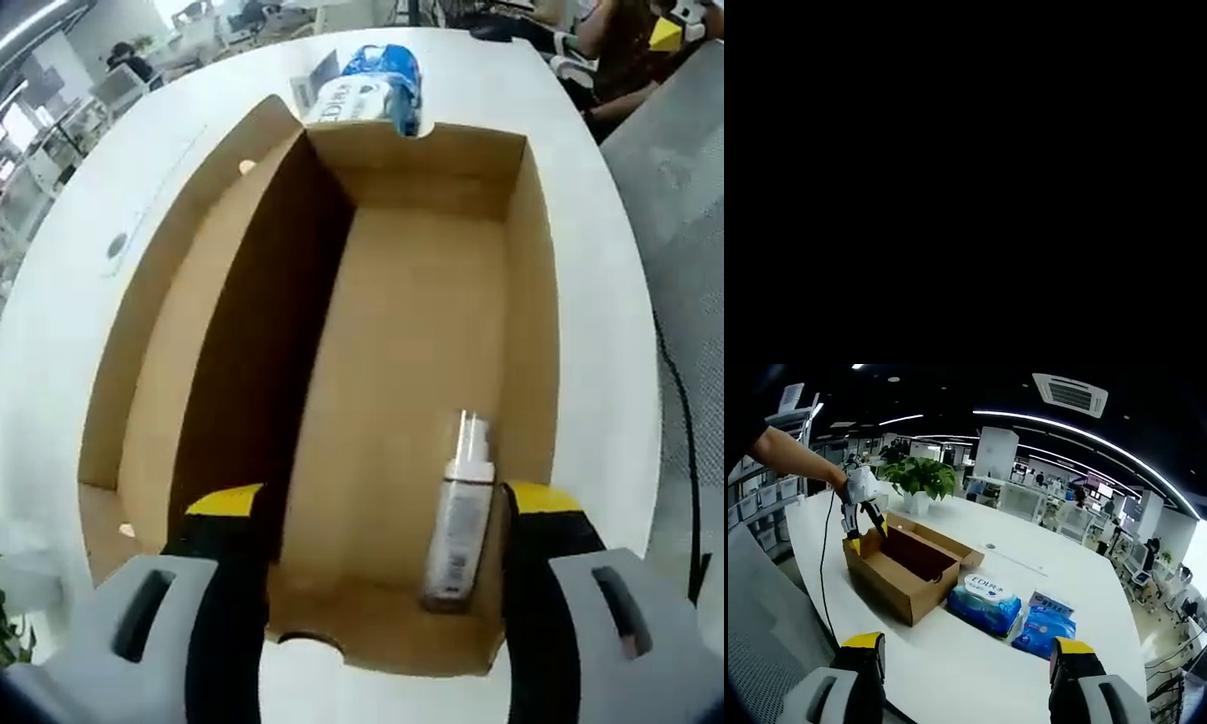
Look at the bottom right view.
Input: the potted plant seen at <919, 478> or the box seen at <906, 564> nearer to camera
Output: the box
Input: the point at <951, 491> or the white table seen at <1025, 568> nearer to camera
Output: the white table seen at <1025, 568>
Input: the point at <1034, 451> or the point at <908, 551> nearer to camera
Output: the point at <908, 551>
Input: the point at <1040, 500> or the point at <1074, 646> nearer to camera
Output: the point at <1074, 646>
